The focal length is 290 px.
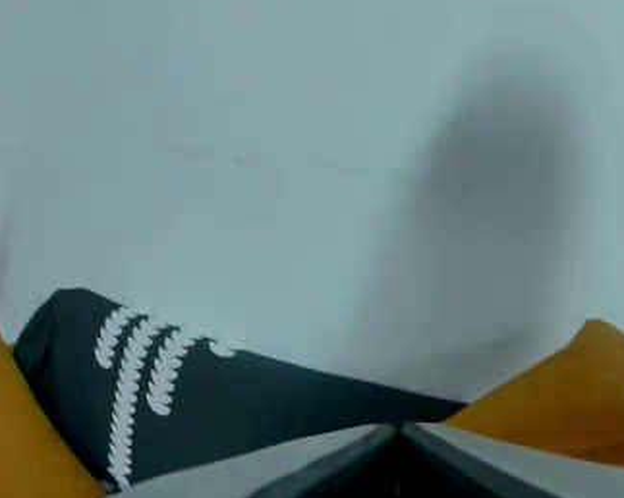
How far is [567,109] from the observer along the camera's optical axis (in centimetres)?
30.7

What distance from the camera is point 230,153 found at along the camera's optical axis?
0.455 meters

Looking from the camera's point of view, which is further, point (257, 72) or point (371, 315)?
point (257, 72)

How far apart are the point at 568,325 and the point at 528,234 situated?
5.95 inches

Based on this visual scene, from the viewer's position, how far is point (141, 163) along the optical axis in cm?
50.9

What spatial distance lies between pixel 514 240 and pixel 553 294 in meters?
0.099

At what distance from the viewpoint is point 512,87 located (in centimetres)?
33.4

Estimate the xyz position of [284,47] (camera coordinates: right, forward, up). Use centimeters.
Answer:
(-5.8, 43.8, 31.9)

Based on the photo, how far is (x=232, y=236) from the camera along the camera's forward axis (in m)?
0.448

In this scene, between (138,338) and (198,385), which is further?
(138,338)

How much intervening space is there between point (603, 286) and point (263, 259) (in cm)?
50.6

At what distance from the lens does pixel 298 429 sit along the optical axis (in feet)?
1.132

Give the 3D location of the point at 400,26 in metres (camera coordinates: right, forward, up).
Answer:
(0.112, 0.386, 0.348)

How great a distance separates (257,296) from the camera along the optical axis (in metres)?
0.433

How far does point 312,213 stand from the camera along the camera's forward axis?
41.3 centimetres

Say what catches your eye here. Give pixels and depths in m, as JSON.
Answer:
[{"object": "white wall", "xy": [460, 49], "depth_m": 0.359}]

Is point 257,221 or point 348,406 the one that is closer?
point 348,406

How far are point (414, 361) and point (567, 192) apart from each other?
0.332 m
